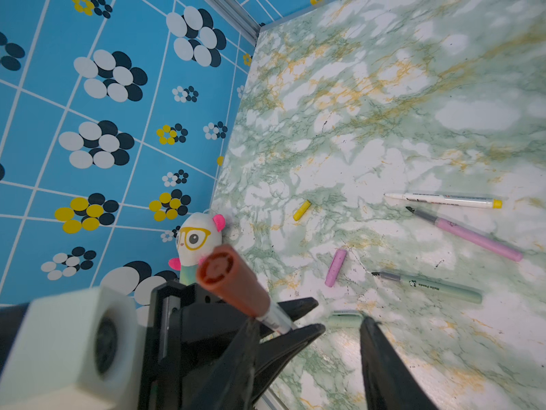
(1) is the yellow cap seen at (x=302, y=209) more distant from the lens than the pink cap seen at (x=336, y=267)
Answer in JSON.
Solution: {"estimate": true}
(2) What's the camera's distance to the point at (x=228, y=187) in cm? Answer in JSON.
Solution: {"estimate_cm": 59.6}
(3) Estimate the real-world distance between the yellow cap seen at (x=302, y=209) and the pale grey-green pen seen at (x=433, y=287). Measure in cm. Answer in JSON.
Solution: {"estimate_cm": 22.2}
(4) Which sits in front relative to the camera, the pale grey-green pen seen at (x=433, y=287) or the point at (x=85, y=192)? Answer in JSON.
Solution: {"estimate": "pale grey-green pen seen at (x=433, y=287)"}
(5) Compute the depth of the point at (x=319, y=167) in camera coordinates. Measure in cm. Answer in JSON.
Solution: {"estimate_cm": 40.3}
(6) Which of the point at (x=518, y=379) and the point at (x=45, y=184) is at the front, depth-wise? Answer in JSON.
Solution: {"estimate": "point at (x=518, y=379)"}
(7) the camera and the point at (x=416, y=212) less than 19 cm apart? Answer in JSON.
Solution: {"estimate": false}
